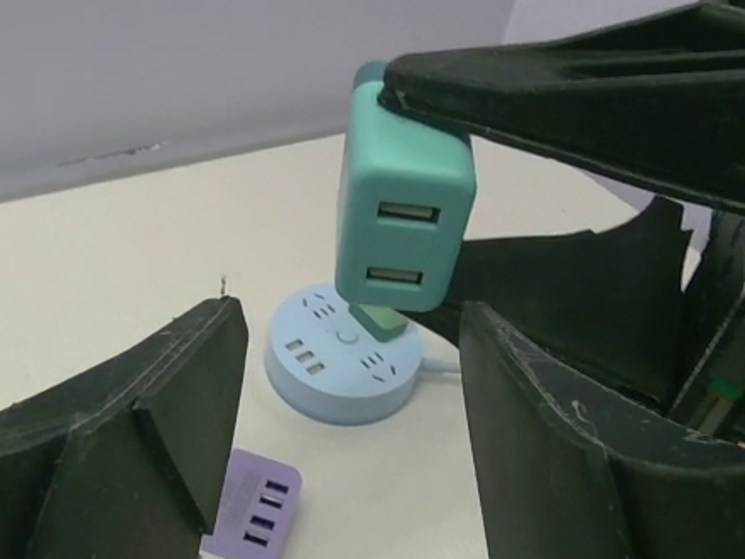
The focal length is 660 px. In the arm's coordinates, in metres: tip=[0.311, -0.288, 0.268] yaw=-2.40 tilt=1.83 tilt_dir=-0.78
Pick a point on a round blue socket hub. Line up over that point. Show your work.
Round blue socket hub: pixel (345, 357)
Going straight down, the gripper lands at: (348, 307)
Error right in the image ≈ 0.030 m
Error up in the image ≈ 0.197 m (measured in the arm's xy plane; from this camera angle, the point appears below the landing spot)
Image right, in the arm's axes = (cos(yaw), sin(yaw)) = (cos(-2.40), sin(-2.40)) = (-0.737, -0.675)
Image up, in the arm's axes = (-sin(yaw), cos(yaw)) = (0.675, -0.737)
Move = error right × image right + error up × image up = 0.030 × (-0.737, -0.675) + 0.197 × (0.675, -0.737) = (0.111, -0.165) m
Target = tip + move = (0.311, -0.288) + (0.111, -0.165) = (0.422, -0.453) m
Length of the move = √(0.111² + (-0.165)²) = 0.199 m
Lined up to begin with (within 0.02 m)? 0.199 ≥ 0.02, so no
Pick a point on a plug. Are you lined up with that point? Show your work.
Plug: pixel (404, 222)
Going straight down, the gripper lands at: (348, 307)
Error right in the image ≈ 0.007 m
Error up in the image ≈ -0.001 m
Image right, in the arm's axes = (cos(yaw), sin(yaw)) = (cos(-2.40), sin(-2.40)) = (-0.737, -0.675)
Image up, in the arm's axes = (-sin(yaw), cos(yaw)) = (0.675, -0.737)
Move = error right × image right + error up × image up = 0.007 × (-0.737, -0.675) + (-0.001) × (0.675, -0.737) = (-0.006, -0.004) m
Target = tip + move = (0.311, -0.288) + (-0.006, -0.004) = (0.305, -0.292) m
Length of the move = √((-0.006)² + (-0.004)²) = 0.007 m
Lined up (within 0.02 m)? 0.007 < 0.02, so yes
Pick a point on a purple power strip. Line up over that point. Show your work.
Purple power strip: pixel (235, 551)
Going straight down, the gripper lands at: (348, 307)
Error right in the image ≈ -0.019 m
Error up in the image ≈ 0.058 m (measured in the arm's xy plane; from this camera angle, the point appears below the landing spot)
Image right, in the arm's axes = (cos(yaw), sin(yaw)) = (cos(-2.40), sin(-2.40)) = (-0.737, -0.675)
Image up, in the arm's axes = (-sin(yaw), cos(yaw)) = (0.675, -0.737)
Move = error right × image right + error up × image up = -0.019 × (-0.737, -0.675) + 0.058 × (0.675, -0.737) = (0.053, -0.030) m
Target = tip + move = (0.311, -0.288) + (0.053, -0.030) = (0.364, -0.318) m
Length of the move = √(0.053² + (-0.030)²) = 0.061 m
Lined up to begin with (within 0.02 m)? 0.061 ≥ 0.02, so no
